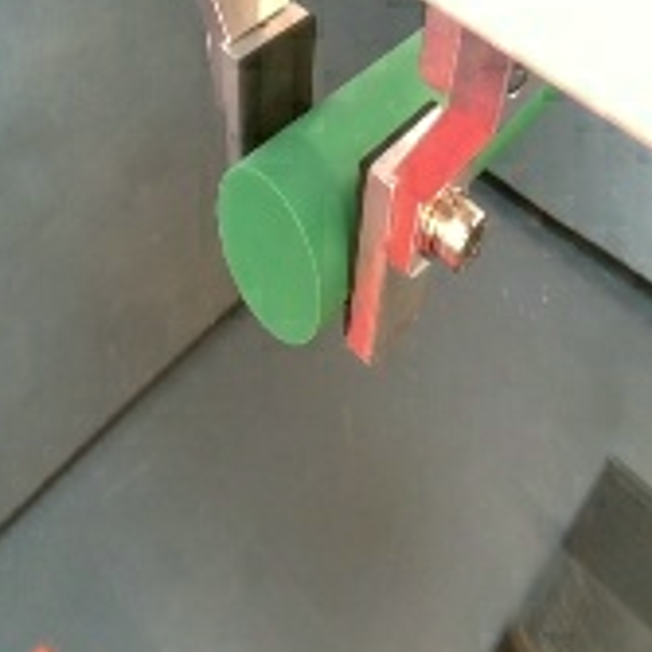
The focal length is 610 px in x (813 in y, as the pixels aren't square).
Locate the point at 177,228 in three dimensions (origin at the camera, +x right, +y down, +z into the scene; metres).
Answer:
(-0.086, -0.042, 0.354)

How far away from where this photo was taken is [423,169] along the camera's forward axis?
0.114m

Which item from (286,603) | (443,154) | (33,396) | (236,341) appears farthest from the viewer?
(236,341)

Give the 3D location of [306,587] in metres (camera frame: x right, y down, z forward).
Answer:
(-0.010, 0.097, 0.295)

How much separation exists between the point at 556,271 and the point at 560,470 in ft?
0.364

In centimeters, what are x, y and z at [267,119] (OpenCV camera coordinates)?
(-1.4, -3.7, 14.9)

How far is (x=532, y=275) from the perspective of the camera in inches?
15.62

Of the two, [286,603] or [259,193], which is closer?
[259,193]

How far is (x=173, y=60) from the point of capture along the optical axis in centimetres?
35.4

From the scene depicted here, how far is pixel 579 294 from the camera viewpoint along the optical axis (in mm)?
389

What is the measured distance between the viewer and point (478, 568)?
30.1 cm

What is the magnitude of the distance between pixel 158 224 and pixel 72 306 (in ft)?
0.197

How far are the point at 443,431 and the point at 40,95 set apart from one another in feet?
0.829

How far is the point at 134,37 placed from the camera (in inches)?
13.48

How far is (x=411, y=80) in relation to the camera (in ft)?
0.514

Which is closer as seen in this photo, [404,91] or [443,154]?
[443,154]

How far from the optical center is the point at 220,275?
0.369 meters

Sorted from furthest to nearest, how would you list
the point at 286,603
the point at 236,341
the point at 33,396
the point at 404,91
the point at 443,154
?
the point at 236,341 > the point at 33,396 > the point at 286,603 > the point at 404,91 > the point at 443,154

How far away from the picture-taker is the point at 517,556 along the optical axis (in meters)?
0.304

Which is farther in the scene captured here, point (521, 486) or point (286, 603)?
point (521, 486)

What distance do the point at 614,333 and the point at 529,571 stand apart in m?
0.134

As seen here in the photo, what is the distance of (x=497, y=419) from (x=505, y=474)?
2.6 centimetres

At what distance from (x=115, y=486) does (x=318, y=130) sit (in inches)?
9.19
